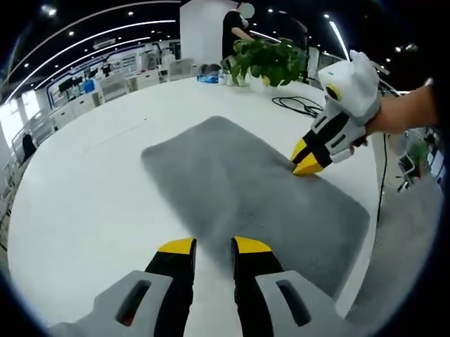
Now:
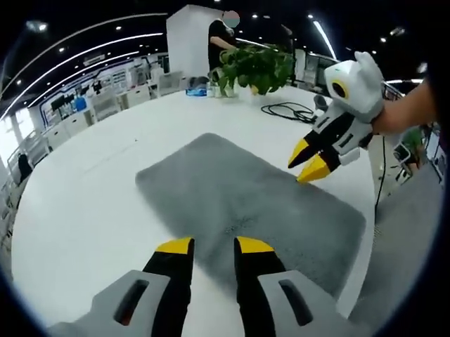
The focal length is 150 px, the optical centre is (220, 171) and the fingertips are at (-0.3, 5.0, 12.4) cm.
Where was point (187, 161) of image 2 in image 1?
[195, 142]
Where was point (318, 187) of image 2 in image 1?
[323, 178]
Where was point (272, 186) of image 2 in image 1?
[278, 173]
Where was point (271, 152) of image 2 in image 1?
[280, 140]
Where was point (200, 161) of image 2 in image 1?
[208, 142]
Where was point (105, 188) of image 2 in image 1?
[109, 164]
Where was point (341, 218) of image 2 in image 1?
[345, 211]
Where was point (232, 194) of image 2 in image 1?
[238, 178]
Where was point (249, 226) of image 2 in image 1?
[255, 213]
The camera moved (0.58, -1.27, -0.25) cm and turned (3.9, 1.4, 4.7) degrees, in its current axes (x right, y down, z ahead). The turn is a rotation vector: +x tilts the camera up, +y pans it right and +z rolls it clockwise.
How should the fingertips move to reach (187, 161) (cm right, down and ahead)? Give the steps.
Match in image 1: (195, 142)
Lens distortion: small
Corrected for the turn = (195, 142) rotated by (-3.9, -1.4, -4.7) degrees = (190, 155)
Shift in y = 155 - 161 = -6 px, too small to triangulate
Estimated depth ~ 29.4 cm
Right of the camera = (x - centre x) * depth / focal length = (187 - 220) * 29.4 / 150 = -6.5 cm
Down from the camera = (y - centre y) * depth / focal length = (161 - 171) * 29.4 / 150 = -2.0 cm
From the fingertips = (right, down, depth) - fingertips = (-6.5, -2.0, 29.4) - (-0.3, 5.0, 12.4) = (-6.2, -7.0, 17.0) cm
If I closed now, would that point be between the fingertips? no
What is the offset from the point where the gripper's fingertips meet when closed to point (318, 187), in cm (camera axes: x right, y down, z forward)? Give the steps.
Match in image 1: (323, 178)
Lens distortion: too large to triangulate
Estimated depth ~ 23.0 cm
Right of the camera ~ 18.1 cm
Down from the camera ~ 2.9 cm
From the fingertips = (right, down, depth) - fingertips = (18.1, 2.9, 23.0) - (-0.3, 5.0, 12.4) = (18.4, -2.1, 10.6) cm
If I closed now, would that point be between the fingertips? no
